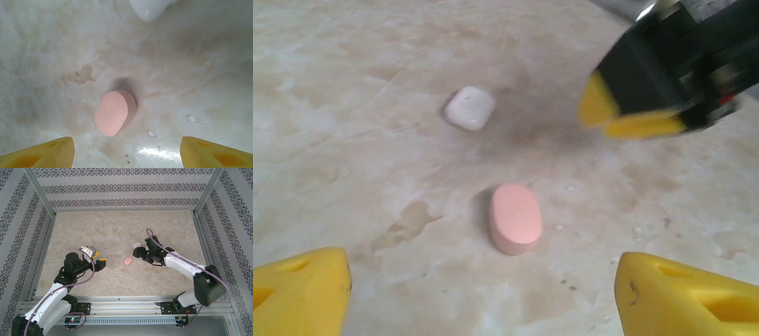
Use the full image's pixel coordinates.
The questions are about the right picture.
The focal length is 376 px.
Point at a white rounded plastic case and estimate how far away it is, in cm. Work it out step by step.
Pixel: (470, 108)
Edge pixels: (447, 98), (488, 116)
Span in pixels = sqrt((488 - 447)**2 + (116 - 98)**2) = 45 px
Actual span ~ 4.8 cm
Distance from the camera = focal length * actual span / span in pixels = 376 * 4.8 / 45 = 40.1 cm
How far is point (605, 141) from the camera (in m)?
0.439
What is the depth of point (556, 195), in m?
0.362
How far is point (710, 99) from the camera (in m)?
0.250
